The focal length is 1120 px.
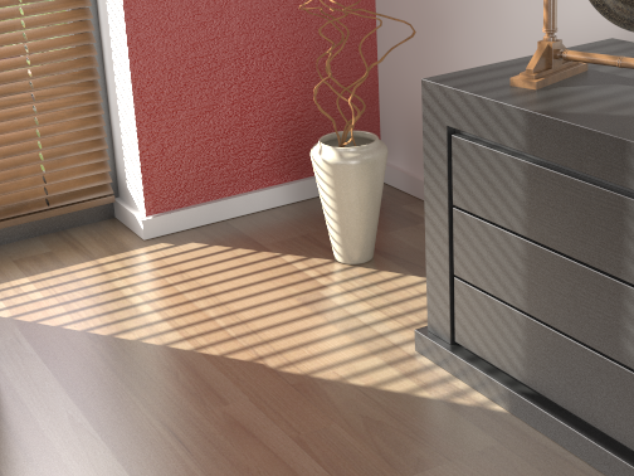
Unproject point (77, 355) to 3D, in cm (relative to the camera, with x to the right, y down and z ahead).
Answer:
(-54, 27, 251)

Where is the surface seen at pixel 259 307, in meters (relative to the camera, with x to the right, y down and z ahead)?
(-0.14, 0.17, 2.71)

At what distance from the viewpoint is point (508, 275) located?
216cm

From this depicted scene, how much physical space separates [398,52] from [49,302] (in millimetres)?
1263

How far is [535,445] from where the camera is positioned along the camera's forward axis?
2126 mm

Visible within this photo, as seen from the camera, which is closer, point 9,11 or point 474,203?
point 474,203

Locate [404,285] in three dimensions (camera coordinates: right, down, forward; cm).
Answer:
(21, 11, 279)

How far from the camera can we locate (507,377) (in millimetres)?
2259

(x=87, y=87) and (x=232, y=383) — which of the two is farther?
(x=87, y=87)

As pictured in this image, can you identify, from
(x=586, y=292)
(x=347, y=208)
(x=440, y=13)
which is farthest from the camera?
(x=440, y=13)

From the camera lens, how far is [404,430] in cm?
219

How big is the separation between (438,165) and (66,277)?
1.15 meters

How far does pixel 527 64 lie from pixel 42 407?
1.22 m

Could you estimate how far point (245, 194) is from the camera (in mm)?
3280

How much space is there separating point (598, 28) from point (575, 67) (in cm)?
44

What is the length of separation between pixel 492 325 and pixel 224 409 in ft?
1.83

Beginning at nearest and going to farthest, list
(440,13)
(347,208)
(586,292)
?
(586,292) < (347,208) < (440,13)

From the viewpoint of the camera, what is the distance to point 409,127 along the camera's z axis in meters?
3.34

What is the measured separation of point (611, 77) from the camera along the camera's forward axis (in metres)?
2.17

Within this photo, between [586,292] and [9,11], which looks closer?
[586,292]

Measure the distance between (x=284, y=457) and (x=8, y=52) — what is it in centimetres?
149

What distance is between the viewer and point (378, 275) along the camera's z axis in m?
2.86

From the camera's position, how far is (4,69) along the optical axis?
297 centimetres
